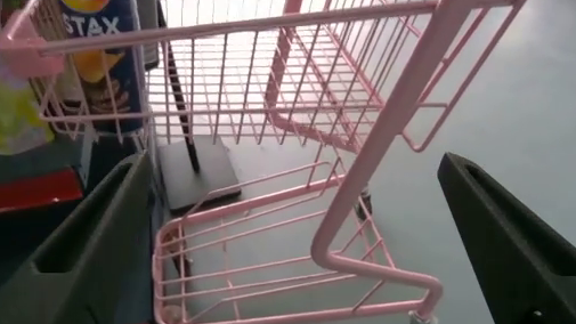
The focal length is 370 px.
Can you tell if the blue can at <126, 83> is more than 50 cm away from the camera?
Nope

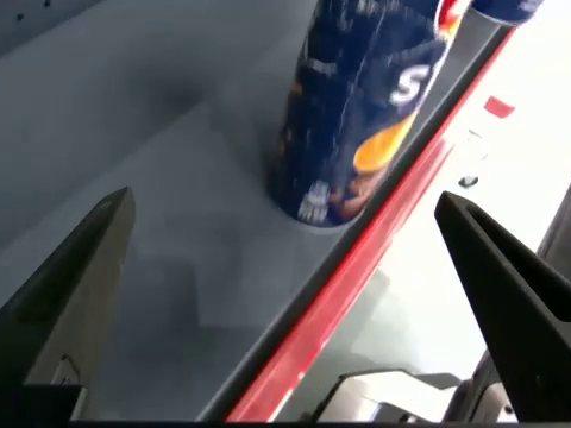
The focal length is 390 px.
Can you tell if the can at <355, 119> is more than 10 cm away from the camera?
Yep

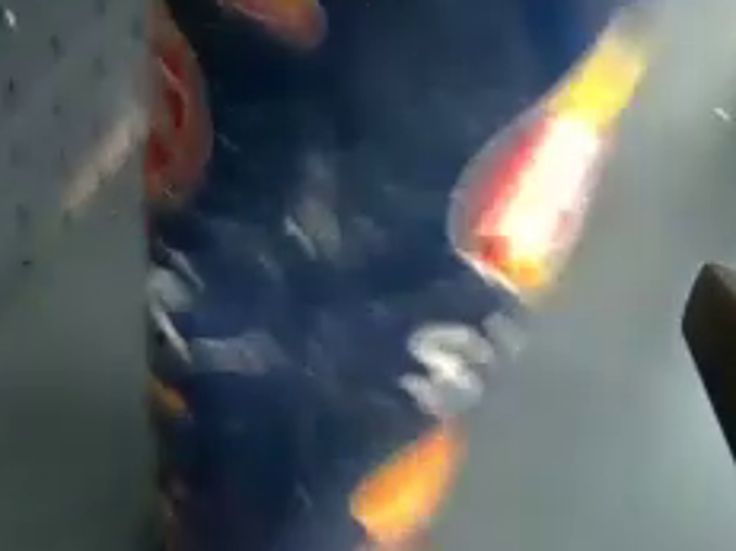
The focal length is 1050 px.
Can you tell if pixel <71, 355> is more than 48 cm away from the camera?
Nope

